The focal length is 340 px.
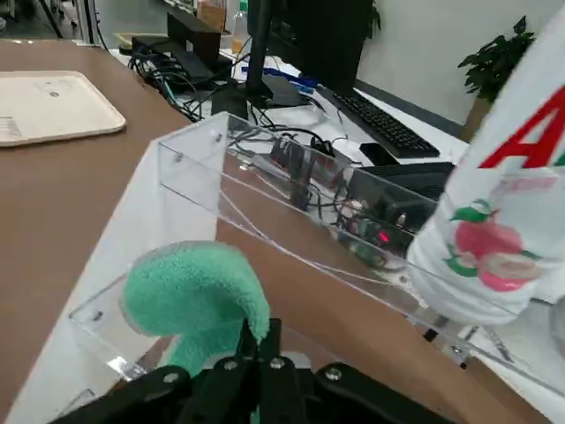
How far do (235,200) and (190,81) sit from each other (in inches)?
27.42

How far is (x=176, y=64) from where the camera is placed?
857mm

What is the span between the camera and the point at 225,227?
0.492 m

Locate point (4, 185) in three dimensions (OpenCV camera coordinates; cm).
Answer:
(-38.2, -3.9, 46.5)

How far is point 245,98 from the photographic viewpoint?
2.797 feet

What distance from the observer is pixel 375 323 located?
405mm

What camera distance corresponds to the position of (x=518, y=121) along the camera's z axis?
0.442 ft

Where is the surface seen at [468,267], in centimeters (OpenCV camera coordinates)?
(9.0, 2.6, 16.5)

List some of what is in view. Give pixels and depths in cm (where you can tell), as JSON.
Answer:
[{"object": "cloth", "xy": [196, 299], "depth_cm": 14.7}, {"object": "clear tier", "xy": [229, 181]}]

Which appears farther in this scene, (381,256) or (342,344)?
(342,344)

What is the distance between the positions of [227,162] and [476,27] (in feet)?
10.504

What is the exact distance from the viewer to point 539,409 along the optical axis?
1.184 ft

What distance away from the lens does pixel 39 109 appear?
2.080 feet

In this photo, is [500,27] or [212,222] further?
[500,27]

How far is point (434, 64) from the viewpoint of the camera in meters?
2.976

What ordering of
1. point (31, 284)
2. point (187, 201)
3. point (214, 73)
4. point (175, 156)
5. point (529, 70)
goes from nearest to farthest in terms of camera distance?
point (529, 70) → point (175, 156) → point (187, 201) → point (31, 284) → point (214, 73)

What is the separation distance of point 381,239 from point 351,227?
0.076 ft

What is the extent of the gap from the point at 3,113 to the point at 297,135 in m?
0.561
